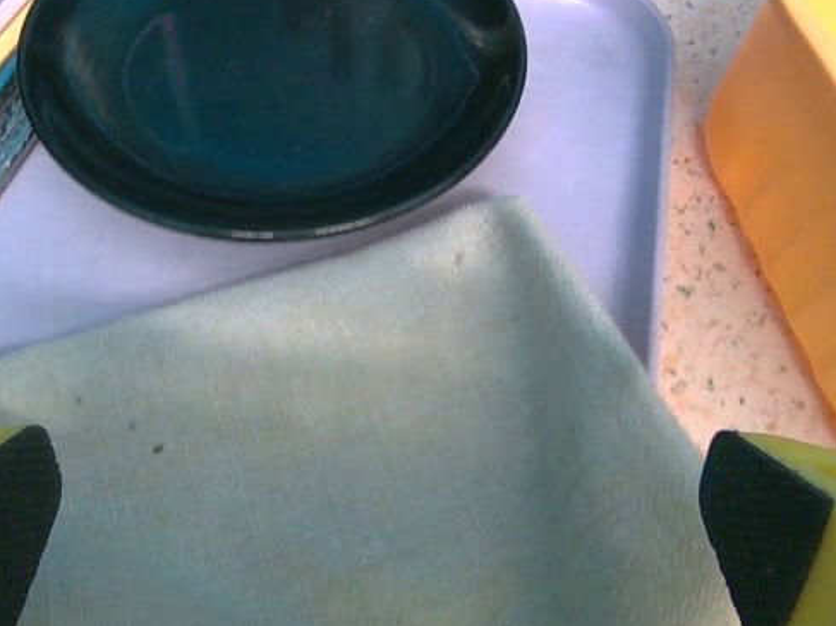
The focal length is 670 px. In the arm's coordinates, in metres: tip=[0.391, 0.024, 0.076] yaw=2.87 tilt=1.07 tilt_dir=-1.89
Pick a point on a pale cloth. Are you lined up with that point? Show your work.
Pale cloth: at (318, 429)
Where the gripper would land if lowered vertically: (361, 526)
Error right in the picture ≈ -0.009 m
Error up in the picture ≈ 0.018 m
Picture right, in the arm's axes = (cos(yaw), sin(yaw)) = (cos(2.87), sin(2.87)) = (-0.963, 0.268)
Picture up, in the arm's axes = (-sin(yaw), cos(yaw)) = (-0.268, -0.963)
Move = error right × picture right + error up × picture up = -0.009 × (-0.963, 0.268) + 0.018 × (-0.268, -0.963) = (0.004, -0.020) m
Goal = tip + move = (0.391, 0.024) + (0.004, -0.020) = (0.395, 0.004) m
Distance to move = √(0.004² + (-0.020)²) = 0.02040 m
Lined up (within 0.02 m)? 0.02040 ≥ 0.02, so no
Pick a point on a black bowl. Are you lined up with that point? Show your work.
Black bowl: at (268, 52)
Where the gripper would land if lowered vertically: (361, 526)
Error right in the picture ≈ -0.031 m
Error up in the picture ≈ 0.136 m
Picture right, in the arm's axes = (cos(yaw), sin(yaw)) = (cos(2.87), sin(2.87)) = (-0.963, 0.268)
Picture up, in the arm's axes = (-sin(yaw), cos(yaw)) = (-0.268, -0.963)
Move = error right × picture right + error up × picture up = -0.031 × (-0.963, 0.268) + 0.136 × (-0.268, -0.963) = (-0.007, -0.139) m
Goal = tip + move = (0.391, 0.024) + (-0.007, -0.139) = (0.384, -0.115) m
Distance to move = √((-0.007)² + (-0.139)²) = 0.139 m
Lined up (within 0.02 m)? 0.139 ≥ 0.02, so no
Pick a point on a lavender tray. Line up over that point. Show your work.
Lavender tray: at (593, 138)
Where the gripper would land if lowered vertically: (361, 526)
Error right in the picture ≈ 0.072 m
Error up in the picture ≈ 0.115 m
Picture right, in the arm's axes = (cos(yaw), sin(yaw)) = (cos(2.87), sin(2.87)) = (-0.963, 0.268)
Picture up, in the arm's axes = (-sin(yaw), cos(yaw)) = (-0.268, -0.963)
Move = error right × picture right + error up × picture up = 0.072 × (-0.963, 0.268) + 0.115 × (-0.268, -0.963) = (-0.100, -0.091) m
Goal = tip + move = (0.391, 0.024) + (-0.100, -0.091) = (0.291, -0.067) m
Distance to move = √((-0.100)² + (-0.091)²) = 0.135 m
Lined up before moving (within 0.02 m)? 0.135 ≥ 0.02, so no
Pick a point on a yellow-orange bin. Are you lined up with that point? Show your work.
Yellow-orange bin: at (833, 206)
Where the gripper would land if lowered vertically: (361, 526)
Error right in the picture ≈ 0.105 m
Error up in the picture ≈ 0.063 m
Picture right, in the arm's axes = (cos(yaw), sin(yaw)) = (cos(2.87), sin(2.87)) = (-0.963, 0.268)
Picture up, in the arm's axes = (-sin(yaw), cos(yaw)) = (-0.268, -0.963)
Move = error right × picture right + error up × picture up = 0.105 × (-0.963, 0.268) + 0.063 × (-0.268, -0.963) = (-0.118, -0.033) m
Goal = tip + move = (0.391, 0.024) + (-0.118, -0.033) = (0.273, -0.009) m
Distance to move = √((-0.118)² + (-0.033)²) = 0.123 m
Lined up (within 0.02 m)? 0.123 ≥ 0.02, so no
